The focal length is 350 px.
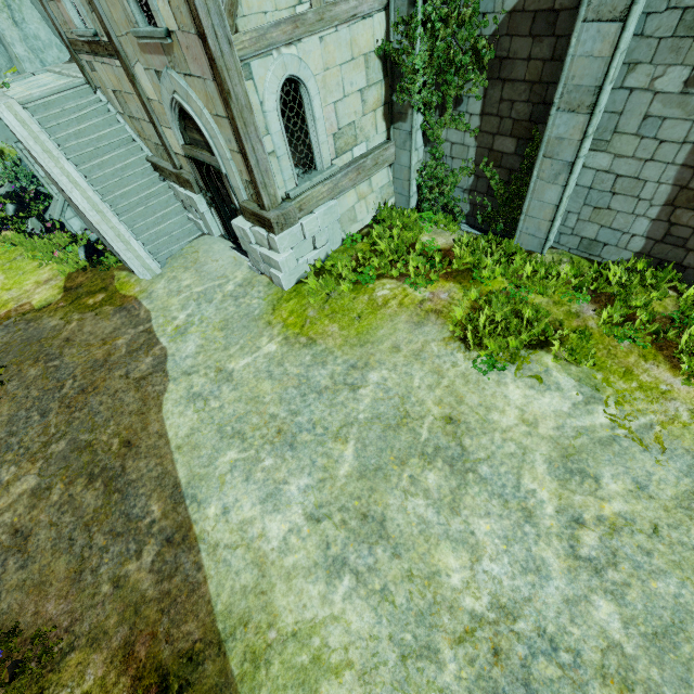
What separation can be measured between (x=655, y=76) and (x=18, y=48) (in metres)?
19.9

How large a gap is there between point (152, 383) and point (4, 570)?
361 cm

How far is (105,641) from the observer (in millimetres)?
4707

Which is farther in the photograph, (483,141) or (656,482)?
(483,141)

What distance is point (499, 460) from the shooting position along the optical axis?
17.3ft

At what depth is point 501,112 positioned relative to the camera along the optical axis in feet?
23.4

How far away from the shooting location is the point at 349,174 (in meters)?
8.22

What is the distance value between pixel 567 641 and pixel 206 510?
510 cm

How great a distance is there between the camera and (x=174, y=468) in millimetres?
6098

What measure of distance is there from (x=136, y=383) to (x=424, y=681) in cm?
716

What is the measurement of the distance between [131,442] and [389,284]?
20.1ft

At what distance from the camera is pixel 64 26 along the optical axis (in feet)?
30.6

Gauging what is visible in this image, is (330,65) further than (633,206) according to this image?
Yes

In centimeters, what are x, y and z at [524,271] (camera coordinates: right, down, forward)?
(361, -153, 706)

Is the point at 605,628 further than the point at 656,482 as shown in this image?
No

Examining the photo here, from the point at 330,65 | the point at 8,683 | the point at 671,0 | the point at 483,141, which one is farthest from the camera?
the point at 483,141

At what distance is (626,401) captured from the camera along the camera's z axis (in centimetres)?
530

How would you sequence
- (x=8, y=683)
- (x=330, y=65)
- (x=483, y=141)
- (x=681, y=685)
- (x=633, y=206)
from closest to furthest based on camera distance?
(x=681, y=685) < (x=8, y=683) < (x=633, y=206) < (x=330, y=65) < (x=483, y=141)

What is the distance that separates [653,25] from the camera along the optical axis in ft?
16.8

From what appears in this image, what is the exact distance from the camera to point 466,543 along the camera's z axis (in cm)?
474

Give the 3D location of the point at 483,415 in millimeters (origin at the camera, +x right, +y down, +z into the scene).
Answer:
(2246, 1136, 5727)

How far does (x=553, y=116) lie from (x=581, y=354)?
424cm

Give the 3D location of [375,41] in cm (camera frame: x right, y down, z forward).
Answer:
(61, -647, 736)
